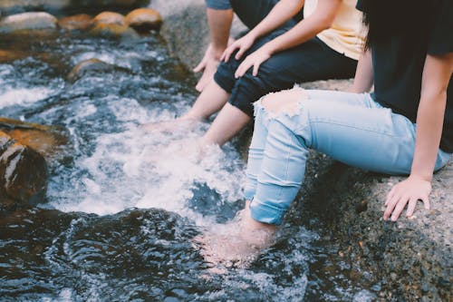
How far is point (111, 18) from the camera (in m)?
5.824
